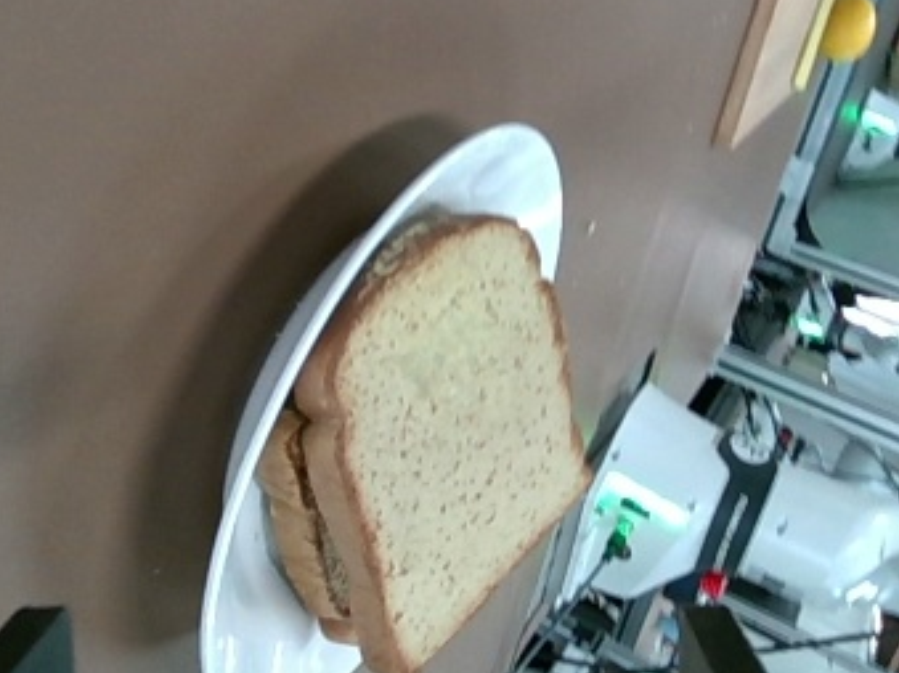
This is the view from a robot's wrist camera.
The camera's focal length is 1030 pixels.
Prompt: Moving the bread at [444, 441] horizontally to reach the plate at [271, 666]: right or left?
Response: left

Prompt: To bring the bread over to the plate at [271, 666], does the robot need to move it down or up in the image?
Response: down

